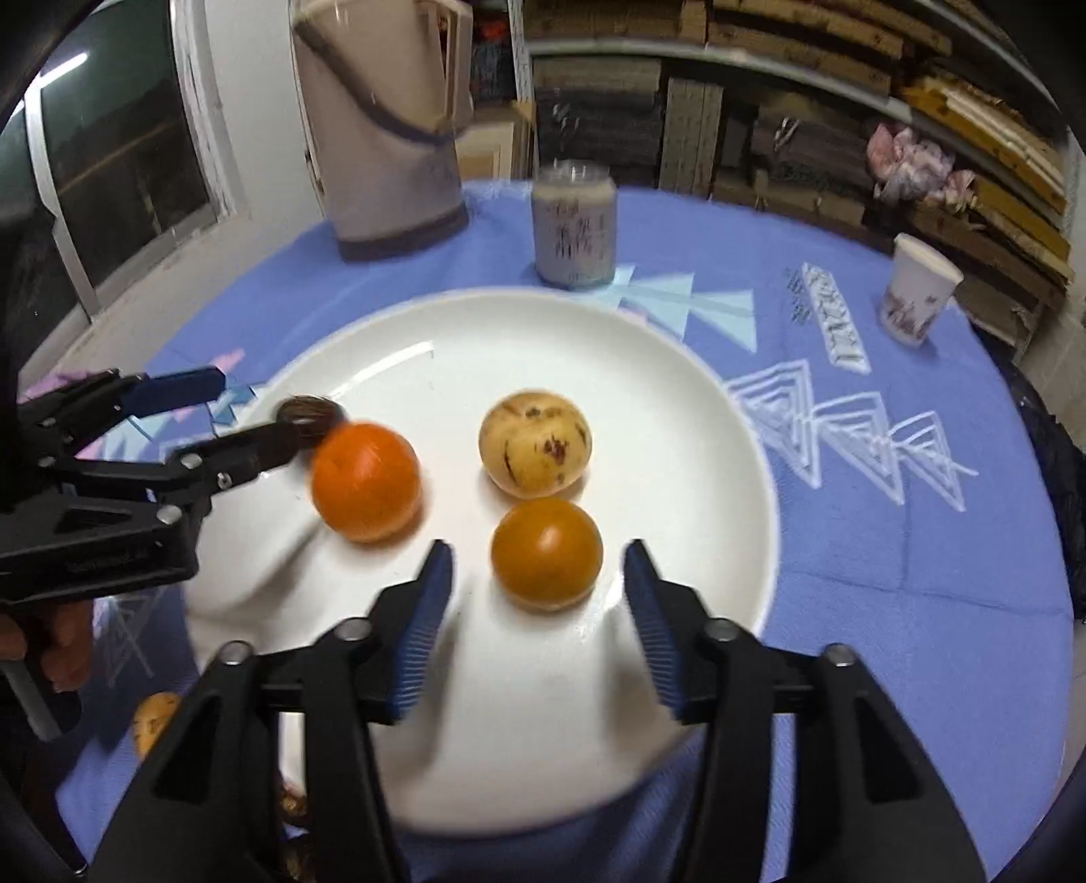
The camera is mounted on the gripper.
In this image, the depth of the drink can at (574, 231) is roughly 26.7cm.
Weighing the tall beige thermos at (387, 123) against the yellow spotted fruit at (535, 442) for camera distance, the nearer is the yellow spotted fruit.
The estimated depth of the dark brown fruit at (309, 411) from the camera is 17.7cm.
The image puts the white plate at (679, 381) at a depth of 18.6cm.
